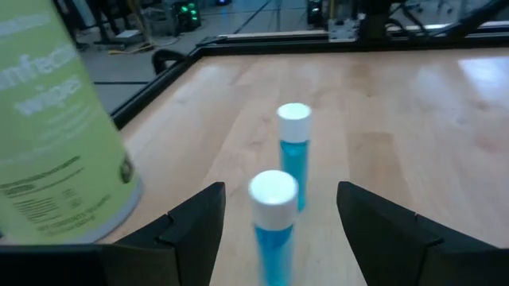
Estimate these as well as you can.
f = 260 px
The small bottle at column 273, row 186, the blue tube at column 294, row 150: which is nearer to the fingertips? -> The small bottle
